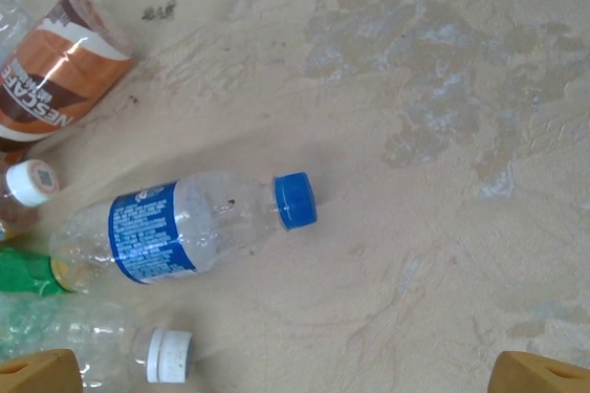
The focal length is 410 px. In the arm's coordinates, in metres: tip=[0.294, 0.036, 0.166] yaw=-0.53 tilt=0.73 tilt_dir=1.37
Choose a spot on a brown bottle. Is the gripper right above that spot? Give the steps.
Brown bottle: at (53, 62)
Going straight down, the gripper lands at: (359, 335)
Error right in the picture ≈ -0.185 m
Error up in the picture ≈ 0.171 m
Picture right, in the arm's axes = (cos(yaw), sin(yaw)) = (cos(-0.53), sin(-0.53)) = (0.863, -0.506)
Picture up, in the arm's axes = (-sin(yaw), cos(yaw)) = (0.506, 0.863)
Move = error right × picture right + error up × picture up = -0.185 × (0.863, -0.506) + 0.171 × (0.506, 0.863) = (-0.073, 0.241) m
Goal = tip + move = (0.294, 0.036) + (-0.073, 0.241) = (0.221, 0.277) m
Distance to move = √((-0.073)² + 0.241²) = 0.252 m
Lined up (within 0.02 m)? 0.252 ≥ 0.02, so no
